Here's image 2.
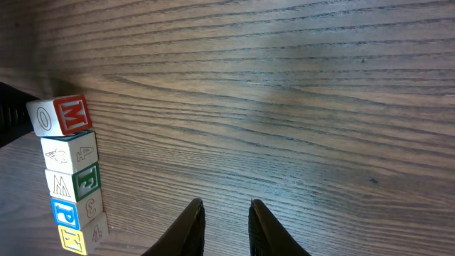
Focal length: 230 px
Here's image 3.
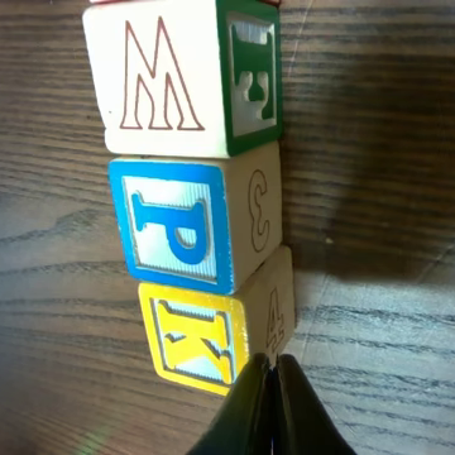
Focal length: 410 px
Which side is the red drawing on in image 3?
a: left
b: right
a
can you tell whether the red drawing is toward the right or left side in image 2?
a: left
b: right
a
